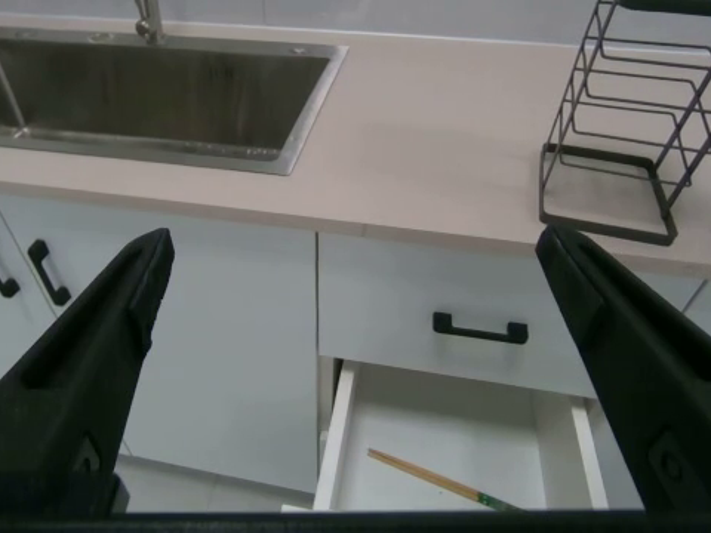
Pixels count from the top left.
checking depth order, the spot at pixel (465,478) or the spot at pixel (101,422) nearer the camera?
The spot at pixel (101,422)
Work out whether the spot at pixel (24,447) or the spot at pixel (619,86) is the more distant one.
The spot at pixel (619,86)
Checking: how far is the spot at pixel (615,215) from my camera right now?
Around 48.9cm
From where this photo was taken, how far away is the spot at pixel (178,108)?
Around 87.9cm
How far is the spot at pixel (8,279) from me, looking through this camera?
Around 61.7cm
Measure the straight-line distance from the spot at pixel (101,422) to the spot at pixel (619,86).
Around 87.9cm
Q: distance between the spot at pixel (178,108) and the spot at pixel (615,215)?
Around 74.0cm
